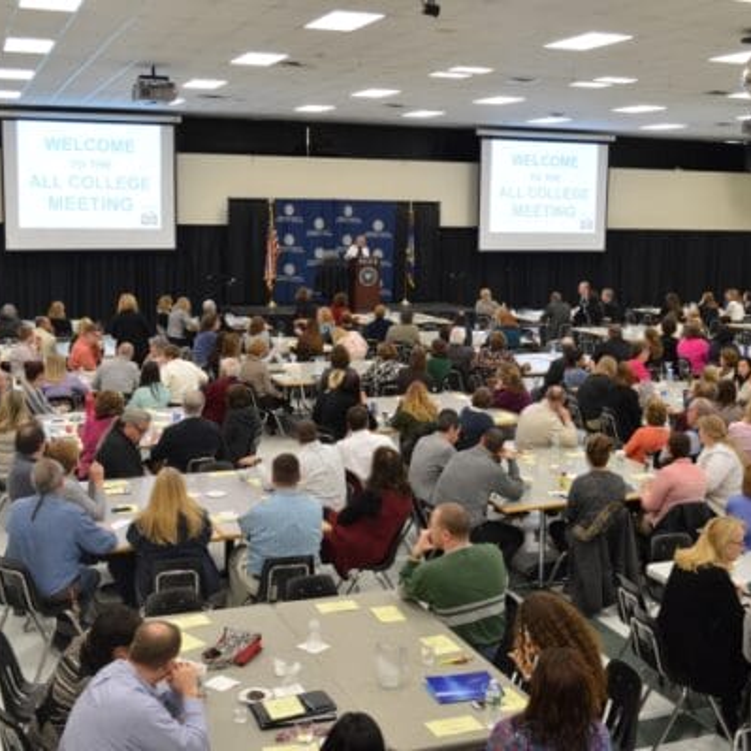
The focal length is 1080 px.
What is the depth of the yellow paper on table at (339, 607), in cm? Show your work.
Opposite edges: (316, 609), (357, 603)
Actual size ≈ 22.1 cm
Size in the image = sqrt((357 - 316)^2 + (609 - 603)^2) = 41 px
Distance from the camera = focal length * actual size / size in the image = 1080 * 22.1 / 41 = 582.1 cm
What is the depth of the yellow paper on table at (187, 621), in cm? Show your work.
Opposite edges: (172, 622), (208, 616)
Actual size ≈ 18.1 cm
Size in the image = sqrt((208 - 172)^2 + (622 - 616)^2) = 36 px
Distance from the camera = focal length * actual size / size in the image = 1080 * 18.1 / 36 = 543.0 cm
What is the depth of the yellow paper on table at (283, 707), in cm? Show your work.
Opposite edges: (266, 712), (303, 704)
Actual size ≈ 15.4 cm
Size in the image = sqrt((303 - 266)^2 + (712 - 704)^2) = 38 px
Distance from the camera = focal length * actual size / size in the image = 1080 * 15.4 / 38 = 437.7 cm
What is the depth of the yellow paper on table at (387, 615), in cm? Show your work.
Opposite edges: (373, 615), (403, 613)
Actual size ≈ 15.5 cm
Size in the image = sqrt((403 - 373)^2 + (615 - 613)^2) = 30 px
Distance from the camera = focal length * actual size / size in the image = 1080 * 15.5 / 30 = 558.0 cm
